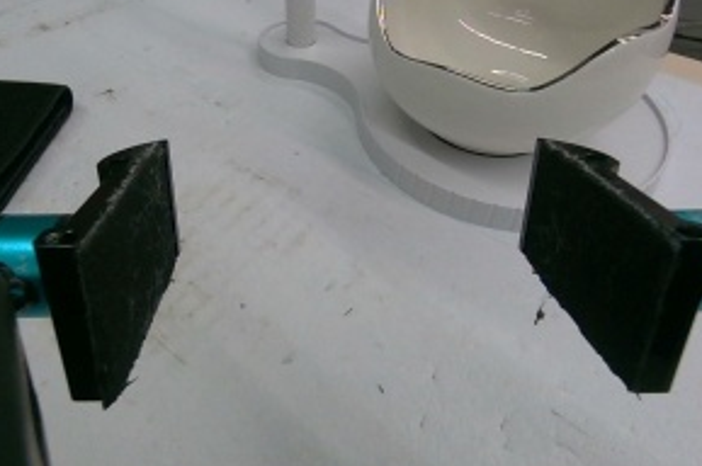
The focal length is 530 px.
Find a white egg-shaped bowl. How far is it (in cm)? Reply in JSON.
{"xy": [523, 23], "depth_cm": 28.9}
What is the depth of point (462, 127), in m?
0.238
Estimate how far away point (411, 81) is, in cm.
23.7
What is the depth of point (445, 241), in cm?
24.5
